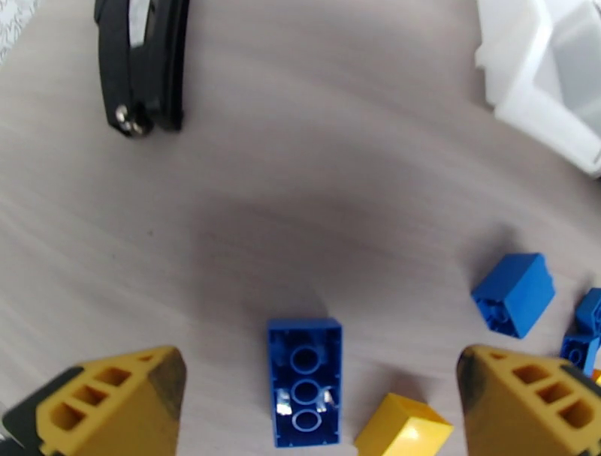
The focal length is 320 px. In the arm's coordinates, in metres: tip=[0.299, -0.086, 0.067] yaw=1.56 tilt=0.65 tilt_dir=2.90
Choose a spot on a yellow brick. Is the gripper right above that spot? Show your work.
Yellow brick: pixel (404, 429)
Spot straight below the gripper: (303, 341)
Error right in the picture ≈ 0.045 m
Error up in the picture ≈ -0.046 m
Picture right, in the arm's axes = (cos(yaw), sin(yaw)) = (cos(1.56), sin(1.56)) = (0.011, 1.000)
Picture up, in the arm's axes = (-sin(yaw), cos(yaw)) = (-1.000, 0.011)
Move = error right × picture right + error up × picture up = 0.045 × (0.011, 1.000) + (-0.046) × (-1.000, 0.011) = (0.046, 0.044) m
Goal = tip + move = (0.299, -0.086) + (0.046, 0.044) = (0.345, -0.042) m
Length of the move = √(0.046² + 0.044²) = 0.064 m
Lined up (within 0.02 m)? 0.064 ≥ 0.02, so no
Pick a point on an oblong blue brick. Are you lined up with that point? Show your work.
Oblong blue brick: pixel (303, 379)
Spot straight below the gripper: (303, 341)
Error right in the picture ≈ 0.000 m
Error up in the picture ≈ -0.017 m
Picture right, in the arm's axes = (cos(yaw), sin(yaw)) = (cos(1.56), sin(1.56)) = (0.011, 1.000)
Picture up, in the arm's axes = (-sin(yaw), cos(yaw)) = (-1.000, 0.011)
Move = error right × picture right + error up × picture up = 0.000 × (0.011, 1.000) + (-0.017) × (-1.000, 0.011) = (0.017, 0.000) m
Goal = tip + move = (0.299, -0.086) + (0.017, 0.000) = (0.316, -0.086) m
Length of the move = √(0.017² + 0.000²) = 0.017 m
Lined up (within 0.02 m)? 0.017 < 0.02, so yes
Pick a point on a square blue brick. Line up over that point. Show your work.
Square blue brick: pixel (515, 294)
Spot straight below the gripper: (303, 341)
Error right in the picture ≈ 0.107 m
Error up in the picture ≈ 0.016 m
Picture right, in the arm's axes = (cos(yaw), sin(yaw)) = (cos(1.56), sin(1.56)) = (0.011, 1.000)
Picture up, in the arm's axes = (-sin(yaw), cos(yaw)) = (-1.000, 0.011)
Move = error right × picture right + error up × picture up = 0.107 × (0.011, 1.000) + 0.016 × (-1.000, 0.011) = (-0.015, 0.107) m
Goal = tip + move = (0.299, -0.086) + (-0.015, 0.107) = (0.284, 0.021) m
Length of the move = √((-0.015)² + 0.107²) = 0.108 m
Lined up before moving (within 0.02 m)? 0.108 ≥ 0.02, so no
